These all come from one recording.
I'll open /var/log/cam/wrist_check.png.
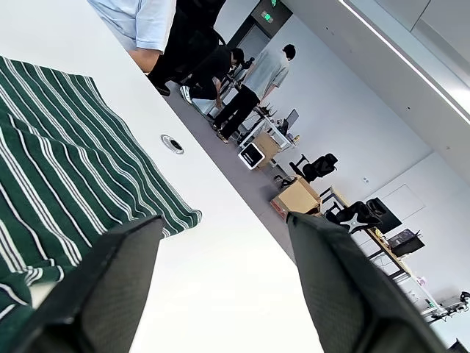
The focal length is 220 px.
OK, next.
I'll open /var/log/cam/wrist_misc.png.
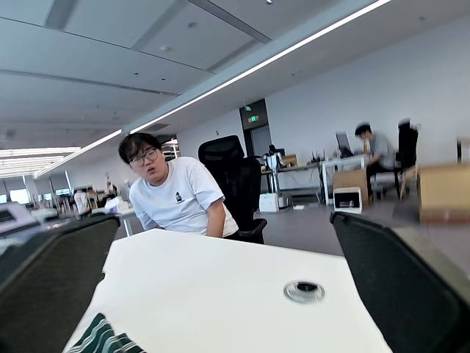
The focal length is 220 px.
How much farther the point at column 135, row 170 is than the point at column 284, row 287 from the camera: 66.9 cm.
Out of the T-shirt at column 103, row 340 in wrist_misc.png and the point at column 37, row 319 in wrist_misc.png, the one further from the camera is the T-shirt at column 103, row 340 in wrist_misc.png.
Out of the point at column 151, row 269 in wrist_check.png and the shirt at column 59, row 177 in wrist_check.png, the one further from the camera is the shirt at column 59, row 177 in wrist_check.png.
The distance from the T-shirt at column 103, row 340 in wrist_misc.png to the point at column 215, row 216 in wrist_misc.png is 75.6 cm.
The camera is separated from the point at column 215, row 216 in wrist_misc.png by 103.4 cm.
